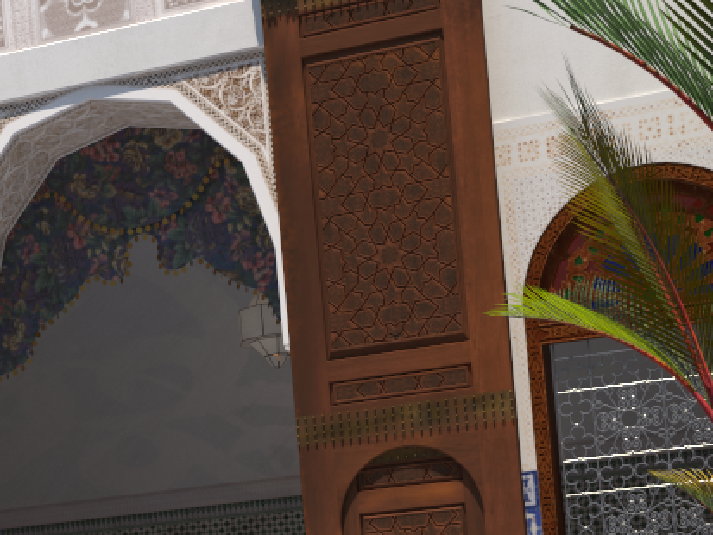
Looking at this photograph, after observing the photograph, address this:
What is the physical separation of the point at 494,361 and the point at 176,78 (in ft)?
3.96

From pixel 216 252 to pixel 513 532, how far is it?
1.30 m

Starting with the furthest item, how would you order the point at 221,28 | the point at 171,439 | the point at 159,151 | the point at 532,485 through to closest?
the point at 171,439 → the point at 159,151 → the point at 221,28 → the point at 532,485

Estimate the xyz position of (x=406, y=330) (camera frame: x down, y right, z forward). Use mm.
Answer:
(160, 128, 3931)

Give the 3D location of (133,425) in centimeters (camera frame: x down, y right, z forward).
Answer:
(68, -98, 667)

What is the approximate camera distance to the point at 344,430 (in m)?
3.92

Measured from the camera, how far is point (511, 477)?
377 cm

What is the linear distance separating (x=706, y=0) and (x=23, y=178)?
7.85ft

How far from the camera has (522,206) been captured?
3970 millimetres

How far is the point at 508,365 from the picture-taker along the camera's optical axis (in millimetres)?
3833

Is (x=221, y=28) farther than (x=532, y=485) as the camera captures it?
Yes

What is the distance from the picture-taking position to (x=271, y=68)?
4.17 m

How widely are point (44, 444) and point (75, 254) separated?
2364mm

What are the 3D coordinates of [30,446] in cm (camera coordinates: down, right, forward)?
(79, -147, 680)

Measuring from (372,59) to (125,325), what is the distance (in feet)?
9.77

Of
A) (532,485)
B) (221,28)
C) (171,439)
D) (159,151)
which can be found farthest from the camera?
(171,439)

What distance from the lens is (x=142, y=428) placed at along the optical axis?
6660 millimetres

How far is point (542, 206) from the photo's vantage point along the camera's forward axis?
156 inches

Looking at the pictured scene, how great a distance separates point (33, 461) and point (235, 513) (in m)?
1.01

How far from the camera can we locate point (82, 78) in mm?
4382

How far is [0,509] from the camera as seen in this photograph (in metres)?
6.78

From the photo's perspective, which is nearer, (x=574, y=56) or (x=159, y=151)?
(x=574, y=56)

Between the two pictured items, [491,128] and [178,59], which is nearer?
[491,128]
